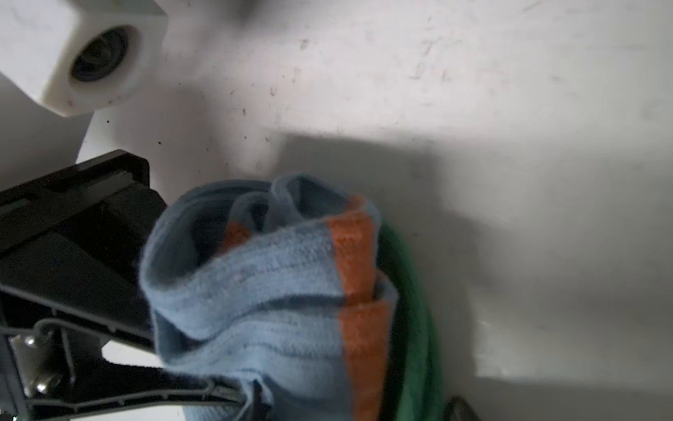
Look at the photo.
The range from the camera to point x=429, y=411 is 9.6 cm.
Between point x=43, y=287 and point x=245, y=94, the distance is 8.9 cm.
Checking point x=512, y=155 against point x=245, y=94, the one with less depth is point x=512, y=155.
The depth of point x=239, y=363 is 9.1 cm.
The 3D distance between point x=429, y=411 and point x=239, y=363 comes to 5.3 cm.
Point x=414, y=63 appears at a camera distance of 9.5 cm.
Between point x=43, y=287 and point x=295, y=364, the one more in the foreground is point x=295, y=364.
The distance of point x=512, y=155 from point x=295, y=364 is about 6.8 cm.
